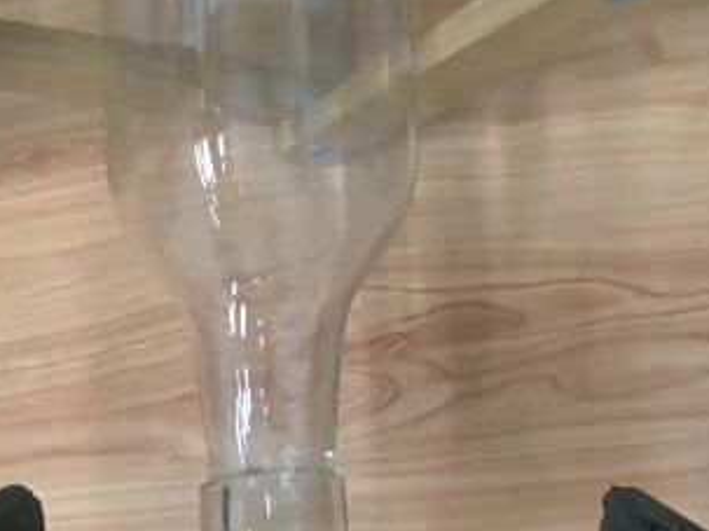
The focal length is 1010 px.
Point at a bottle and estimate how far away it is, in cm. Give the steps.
Position in the image: (263, 78)
Opposite edges: (114, 200), (411, 194)
Apparent size = √((411 - 114)² + (200 - 194)²) = 297 px
Real size ≈ 5.9 cm
Depth = focal length × real size / apparent size = 1010 × 5.9 / 297 = 20.1 cm
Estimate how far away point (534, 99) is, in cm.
26.6
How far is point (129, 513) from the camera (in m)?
0.282
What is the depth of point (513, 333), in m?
0.263
